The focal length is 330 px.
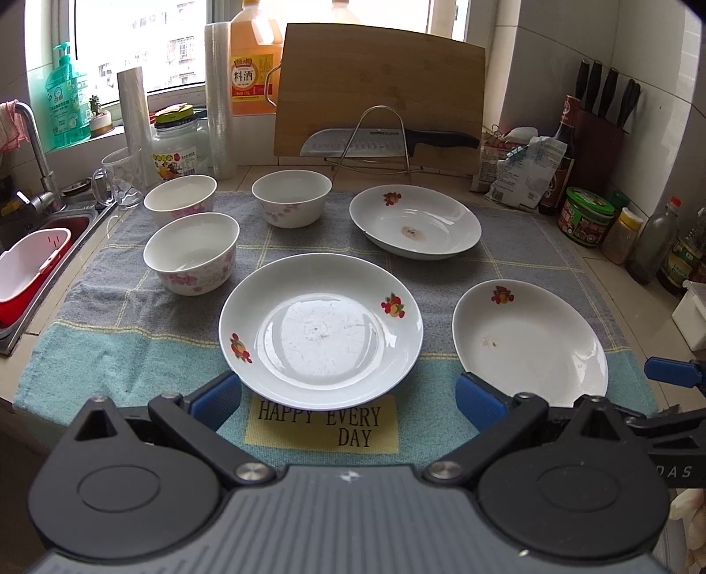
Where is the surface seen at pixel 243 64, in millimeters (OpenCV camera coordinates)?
(-191, -414, 463)

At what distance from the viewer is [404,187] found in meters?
0.485

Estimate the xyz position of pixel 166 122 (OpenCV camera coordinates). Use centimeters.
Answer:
(-30.8, -29.0, 43.4)

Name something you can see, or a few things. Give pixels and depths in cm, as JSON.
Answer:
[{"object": "woven checked towel", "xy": [507, 260], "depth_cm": 42.1}]

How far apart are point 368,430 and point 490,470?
200 mm

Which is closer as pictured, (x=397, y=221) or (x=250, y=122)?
(x=397, y=221)

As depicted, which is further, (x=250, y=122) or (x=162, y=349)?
(x=250, y=122)

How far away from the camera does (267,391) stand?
0.774ft

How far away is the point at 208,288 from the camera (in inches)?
12.49

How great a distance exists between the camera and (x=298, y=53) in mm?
430

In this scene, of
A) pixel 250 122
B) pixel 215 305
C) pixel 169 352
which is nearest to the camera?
pixel 169 352

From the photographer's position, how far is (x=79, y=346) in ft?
0.870

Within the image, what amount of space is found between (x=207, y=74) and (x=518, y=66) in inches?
22.13

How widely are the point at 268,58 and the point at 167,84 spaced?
0.329 m

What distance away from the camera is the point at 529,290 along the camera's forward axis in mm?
334

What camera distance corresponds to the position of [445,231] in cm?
44.4

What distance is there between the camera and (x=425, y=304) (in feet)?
1.138

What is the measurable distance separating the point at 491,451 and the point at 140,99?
66.9 centimetres
